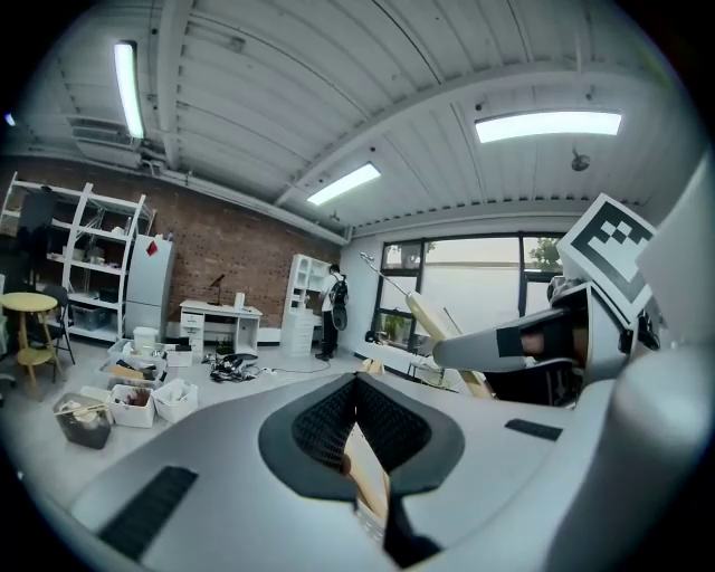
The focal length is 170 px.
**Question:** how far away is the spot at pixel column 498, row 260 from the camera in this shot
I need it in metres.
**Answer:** 2.21

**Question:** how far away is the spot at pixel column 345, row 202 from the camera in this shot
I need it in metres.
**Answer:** 2.96

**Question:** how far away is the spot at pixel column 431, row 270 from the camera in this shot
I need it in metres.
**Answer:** 3.03

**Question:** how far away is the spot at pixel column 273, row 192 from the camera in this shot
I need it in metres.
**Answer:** 2.79

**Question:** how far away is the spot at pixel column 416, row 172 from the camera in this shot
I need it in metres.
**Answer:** 1.92

